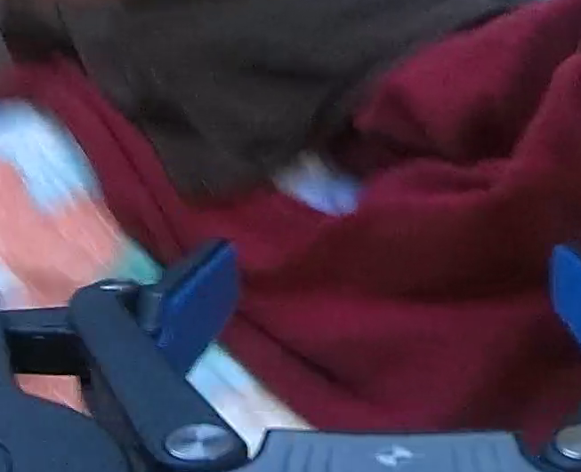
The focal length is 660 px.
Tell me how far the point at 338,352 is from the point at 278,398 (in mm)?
34

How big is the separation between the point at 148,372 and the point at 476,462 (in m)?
0.041

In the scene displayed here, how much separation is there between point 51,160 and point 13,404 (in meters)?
0.273

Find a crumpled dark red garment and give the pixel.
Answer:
(515, 187)

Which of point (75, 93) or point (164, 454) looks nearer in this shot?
point (164, 454)

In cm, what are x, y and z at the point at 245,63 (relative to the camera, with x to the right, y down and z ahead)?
(-2.5, -9.2, 35.0)

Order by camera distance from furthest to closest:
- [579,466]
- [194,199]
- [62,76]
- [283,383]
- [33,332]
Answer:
1. [62,76]
2. [194,199]
3. [283,383]
4. [33,332]
5. [579,466]

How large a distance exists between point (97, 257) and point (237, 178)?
0.077 metres

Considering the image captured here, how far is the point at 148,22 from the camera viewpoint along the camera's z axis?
36.4 centimetres

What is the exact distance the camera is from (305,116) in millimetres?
337

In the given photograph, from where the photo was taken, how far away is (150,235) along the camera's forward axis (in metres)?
0.298

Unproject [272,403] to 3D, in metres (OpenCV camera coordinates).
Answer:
(-0.008, 0.065, 0.253)

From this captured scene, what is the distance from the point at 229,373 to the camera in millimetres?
263

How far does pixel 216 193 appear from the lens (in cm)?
31.0

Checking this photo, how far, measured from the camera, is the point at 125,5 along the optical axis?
37.9 centimetres

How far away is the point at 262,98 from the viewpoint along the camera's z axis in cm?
34.4

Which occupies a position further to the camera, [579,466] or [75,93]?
[75,93]

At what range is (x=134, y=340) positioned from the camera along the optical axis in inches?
3.48
